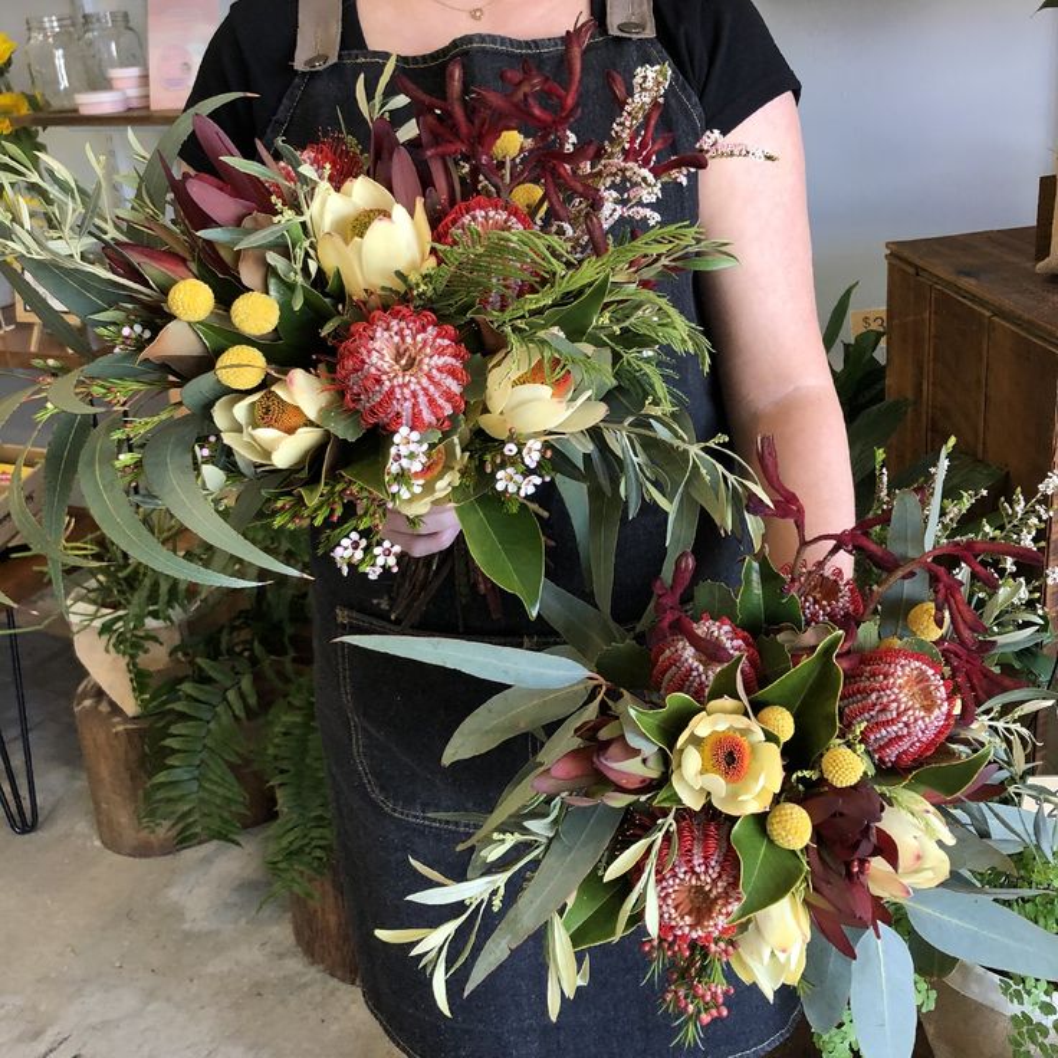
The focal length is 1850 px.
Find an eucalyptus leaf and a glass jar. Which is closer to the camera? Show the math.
Eucalyptus leaf: pixel (477, 659), depth ≈ 123.3 cm
Glass jar: pixel (56, 61), depth ≈ 280.4 cm
Comparison: 123.3 < 280.4
Answer: eucalyptus leaf
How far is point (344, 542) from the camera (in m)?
1.254
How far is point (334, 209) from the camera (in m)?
1.215
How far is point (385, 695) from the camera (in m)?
1.568
